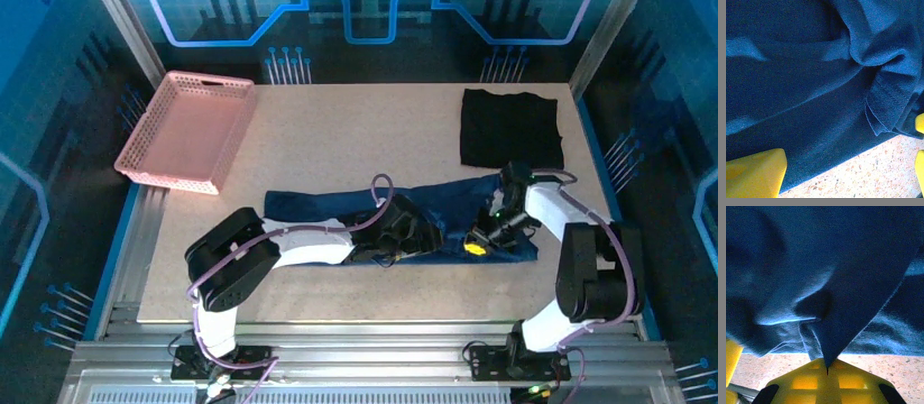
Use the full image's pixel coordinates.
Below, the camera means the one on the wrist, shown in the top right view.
planar TCP move to the cloth located at (x=798, y=95):
left: 3.4 cm; up: 2.8 cm
Hand cam up/down from the gripper axis for the hem located at (x=887, y=103):
up
the cloth located at (x=798, y=95) forward separation from the gripper tips along the gripper's pointing direction:
2.5 cm
